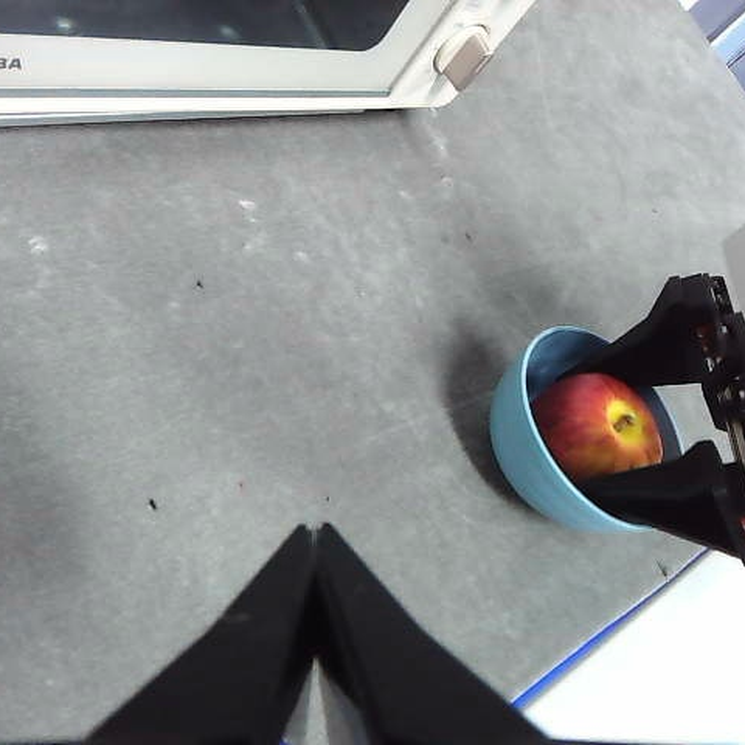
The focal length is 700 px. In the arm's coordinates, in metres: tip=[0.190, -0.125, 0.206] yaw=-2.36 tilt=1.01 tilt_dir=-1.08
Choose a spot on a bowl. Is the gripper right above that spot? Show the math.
Bowl: at (516, 441)
Where the gripper would land: (109, 710)
Error right in the picture ≈ 0.181 m
Error up in the picture ≈ 0.131 m
Picture right, in the arm's axes = (cos(yaw), sin(yaw)) = (cos(-2.36), sin(-2.36)) = (-0.710, -0.704)
Picture up, in the arm's axes = (-sin(yaw), cos(yaw)) = (0.704, -0.710)
Move = error right * picture right + error up * picture up = 0.181 * (-0.710, -0.704) + 0.131 * (0.704, -0.710) = (-0.036, -0.220) m
Target = tip + move = (0.190, -0.125) + (-0.036, -0.220) = (0.154, -0.345) m
Length of the move = sqrt((-0.036)^2 + (-0.220)^2) = 0.223 m
Lined up (within 0.02 m)? 0.223 >= 0.02, so no
